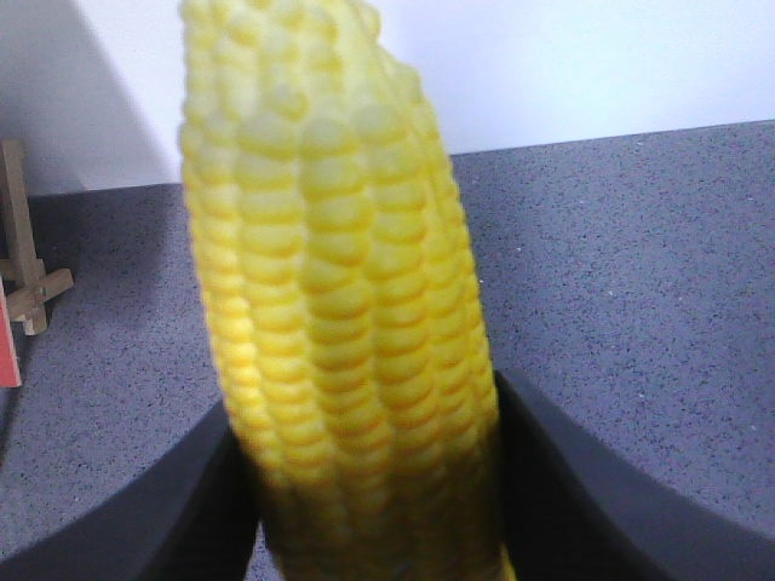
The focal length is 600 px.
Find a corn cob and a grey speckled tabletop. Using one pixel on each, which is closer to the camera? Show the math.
Corn cob: pixel (345, 315), depth ~ 8.2 cm
Grey speckled tabletop: pixel (630, 254), depth ~ 46.9 cm
Comparison: 8.2 < 46.9
Closer: corn cob
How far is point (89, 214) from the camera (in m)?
0.595
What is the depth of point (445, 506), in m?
0.094
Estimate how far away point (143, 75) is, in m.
0.491
